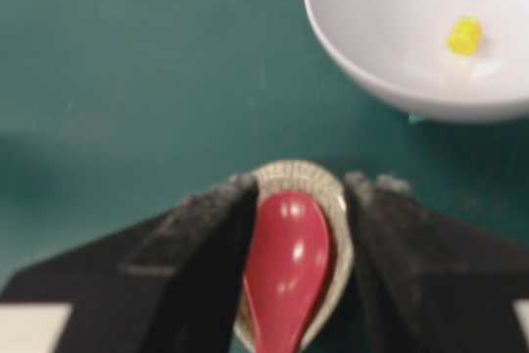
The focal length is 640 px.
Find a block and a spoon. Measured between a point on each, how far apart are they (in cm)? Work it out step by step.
Block: at (465, 35), depth ≈ 31.0 cm
Spoon: at (286, 257), depth ≈ 26.6 cm
Difference across the image ≈ 13.3 cm
Depth difference = 31.0 − 26.6 = 4.4 cm
Distance = √(difference across the image² + depth difference²) = √(13.3² + 4.4²) = 14.0 cm
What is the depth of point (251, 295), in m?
0.258
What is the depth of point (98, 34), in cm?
39.3
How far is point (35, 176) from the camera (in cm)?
34.2
